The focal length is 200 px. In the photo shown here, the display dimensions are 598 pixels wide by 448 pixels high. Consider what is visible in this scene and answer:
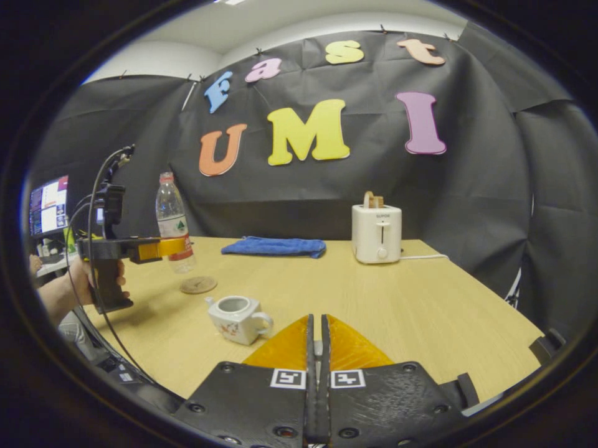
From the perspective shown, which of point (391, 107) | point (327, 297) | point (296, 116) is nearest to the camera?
point (327, 297)

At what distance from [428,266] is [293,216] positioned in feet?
1.815

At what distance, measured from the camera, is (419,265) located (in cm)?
44.4

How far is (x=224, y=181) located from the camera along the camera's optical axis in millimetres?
927

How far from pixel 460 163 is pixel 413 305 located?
0.601 m

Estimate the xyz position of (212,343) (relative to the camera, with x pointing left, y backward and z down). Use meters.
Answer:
(0.128, -0.209, 0.185)

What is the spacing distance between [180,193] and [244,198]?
51.8cm

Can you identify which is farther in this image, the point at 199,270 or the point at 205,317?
the point at 199,270

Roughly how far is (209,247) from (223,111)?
0.880 m

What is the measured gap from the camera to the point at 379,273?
0.435m

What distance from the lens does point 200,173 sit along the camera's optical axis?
3.250ft

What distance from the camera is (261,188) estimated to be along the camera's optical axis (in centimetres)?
85.1

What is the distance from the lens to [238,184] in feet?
2.936

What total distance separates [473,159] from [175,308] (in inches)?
38.83

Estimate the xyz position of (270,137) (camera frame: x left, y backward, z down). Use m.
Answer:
(0.138, -0.821, -0.449)

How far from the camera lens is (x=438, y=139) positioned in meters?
0.509

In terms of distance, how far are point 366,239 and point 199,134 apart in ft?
3.823

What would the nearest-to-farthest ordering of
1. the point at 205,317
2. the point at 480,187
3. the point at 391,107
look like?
the point at 205,317, the point at 480,187, the point at 391,107

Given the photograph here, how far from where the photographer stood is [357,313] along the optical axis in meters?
0.279

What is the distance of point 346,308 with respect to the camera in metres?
0.297

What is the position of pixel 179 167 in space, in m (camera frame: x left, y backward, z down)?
(0.763, -1.030, -0.405)

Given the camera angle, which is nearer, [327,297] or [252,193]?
[327,297]
